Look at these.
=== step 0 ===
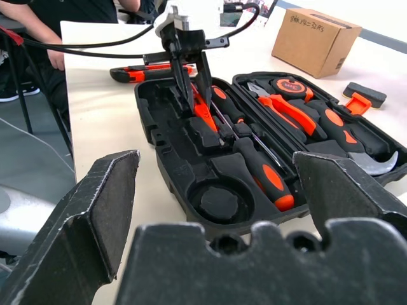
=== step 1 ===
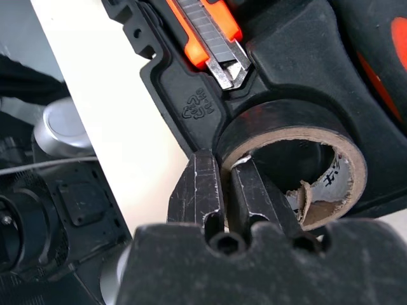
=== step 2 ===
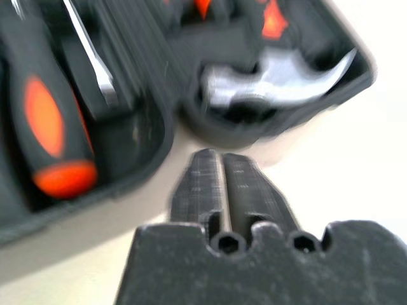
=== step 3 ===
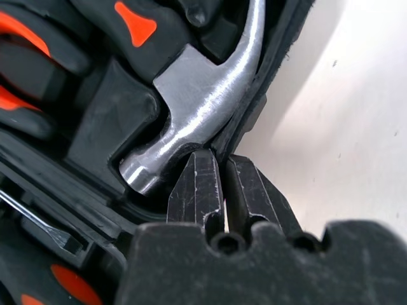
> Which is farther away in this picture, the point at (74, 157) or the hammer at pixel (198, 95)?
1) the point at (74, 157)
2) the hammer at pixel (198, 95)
1)
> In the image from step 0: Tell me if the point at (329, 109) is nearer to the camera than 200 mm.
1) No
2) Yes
1)
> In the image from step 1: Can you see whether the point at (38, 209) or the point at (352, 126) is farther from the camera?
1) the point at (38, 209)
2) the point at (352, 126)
1)
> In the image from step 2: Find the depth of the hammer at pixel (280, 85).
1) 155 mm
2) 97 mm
1)
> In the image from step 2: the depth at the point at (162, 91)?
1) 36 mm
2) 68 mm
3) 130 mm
3)
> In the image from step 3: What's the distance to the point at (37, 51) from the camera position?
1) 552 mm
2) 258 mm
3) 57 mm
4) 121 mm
4)
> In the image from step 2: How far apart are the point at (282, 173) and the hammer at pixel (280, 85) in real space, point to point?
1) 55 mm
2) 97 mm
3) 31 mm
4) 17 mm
1)
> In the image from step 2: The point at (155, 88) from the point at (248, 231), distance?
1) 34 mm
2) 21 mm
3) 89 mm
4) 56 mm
3)
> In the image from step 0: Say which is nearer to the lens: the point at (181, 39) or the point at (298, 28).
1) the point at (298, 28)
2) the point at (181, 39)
2)
